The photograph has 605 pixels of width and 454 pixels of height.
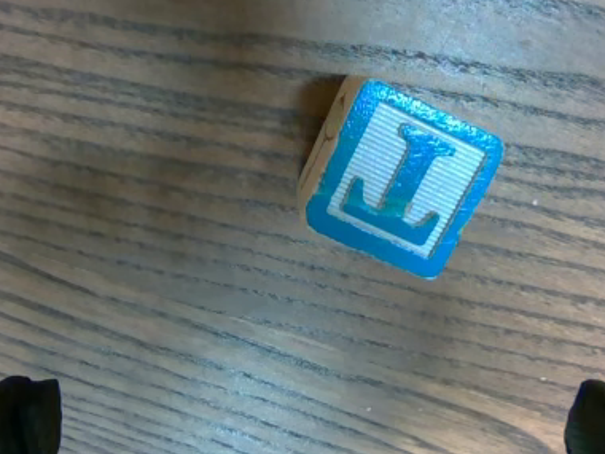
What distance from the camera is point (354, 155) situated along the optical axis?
94 millimetres

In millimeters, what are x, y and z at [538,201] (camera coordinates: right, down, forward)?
(58, -6, 128)

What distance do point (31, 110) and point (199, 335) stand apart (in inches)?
2.71

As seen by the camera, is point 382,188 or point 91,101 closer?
point 382,188

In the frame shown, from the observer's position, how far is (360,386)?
0.142m

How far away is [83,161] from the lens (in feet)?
0.403

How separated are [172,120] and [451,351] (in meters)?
0.093

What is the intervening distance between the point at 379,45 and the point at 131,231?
0.243 ft

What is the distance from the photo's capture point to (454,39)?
11.7 centimetres

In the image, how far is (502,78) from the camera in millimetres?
120

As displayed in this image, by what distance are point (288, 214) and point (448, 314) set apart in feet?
0.164

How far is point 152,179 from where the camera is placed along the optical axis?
0.124m

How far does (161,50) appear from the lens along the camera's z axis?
0.116m

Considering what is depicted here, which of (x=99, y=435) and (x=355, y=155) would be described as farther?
(x=99, y=435)

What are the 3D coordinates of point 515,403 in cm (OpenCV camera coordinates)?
(5.9, 4.9, 14.5)

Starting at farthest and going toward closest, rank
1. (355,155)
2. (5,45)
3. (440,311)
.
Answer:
(440,311), (5,45), (355,155)

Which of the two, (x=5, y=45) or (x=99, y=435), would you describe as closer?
(x=5, y=45)

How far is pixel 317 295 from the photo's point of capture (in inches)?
5.28

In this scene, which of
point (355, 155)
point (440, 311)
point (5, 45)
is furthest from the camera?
point (440, 311)

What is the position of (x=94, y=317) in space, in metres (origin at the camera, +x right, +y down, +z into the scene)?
(-0.054, 0.024, 0.134)

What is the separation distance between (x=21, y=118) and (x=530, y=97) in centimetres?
11.9

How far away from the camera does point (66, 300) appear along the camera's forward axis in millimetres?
133

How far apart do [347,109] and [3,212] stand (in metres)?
0.090
